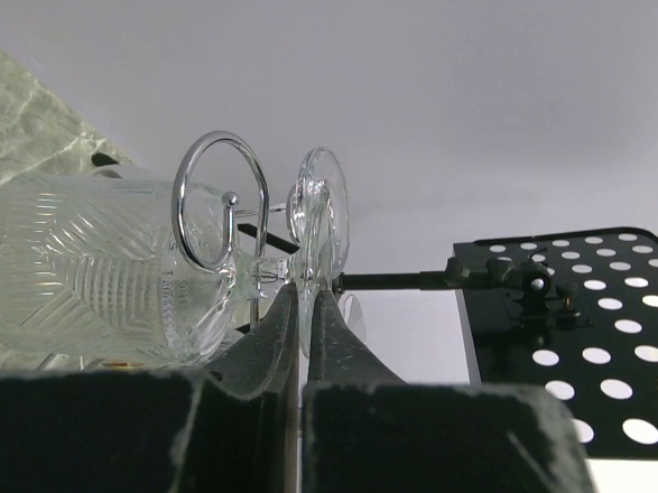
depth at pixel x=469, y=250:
635 millimetres.
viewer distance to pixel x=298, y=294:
135 millimetres.
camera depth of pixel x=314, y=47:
437 millimetres.
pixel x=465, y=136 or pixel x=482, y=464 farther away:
Pixel x=465, y=136.
